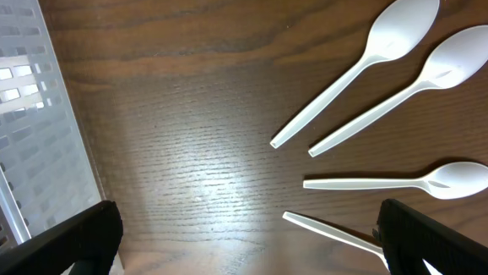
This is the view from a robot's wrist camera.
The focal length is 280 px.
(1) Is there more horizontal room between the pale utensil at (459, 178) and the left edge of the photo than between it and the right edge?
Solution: yes
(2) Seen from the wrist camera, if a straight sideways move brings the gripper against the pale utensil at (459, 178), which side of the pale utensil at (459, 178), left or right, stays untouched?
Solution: right
